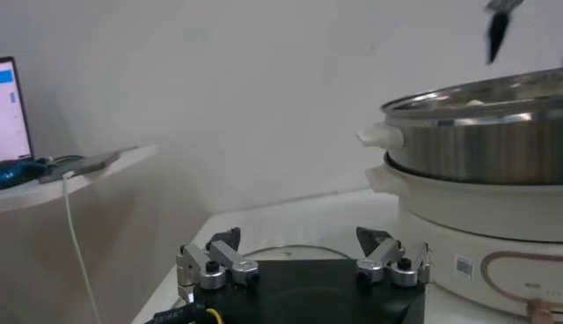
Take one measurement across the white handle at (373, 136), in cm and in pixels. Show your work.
Real size ≈ 5.6 cm
Edges: (357, 136), (402, 136)
Apparent size = 402 − 357 = 45 px
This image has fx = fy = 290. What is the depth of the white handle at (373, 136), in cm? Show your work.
Depth = focal length × real size / apparent size = 290 × 5.6 / 45 = 36.1 cm
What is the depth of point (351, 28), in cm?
64.3
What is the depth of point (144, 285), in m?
0.847
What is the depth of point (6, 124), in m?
0.653
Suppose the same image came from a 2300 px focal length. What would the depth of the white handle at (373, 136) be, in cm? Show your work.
Depth = focal length × real size / apparent size = 2300 × 5.6 / 45 = 286.2 cm
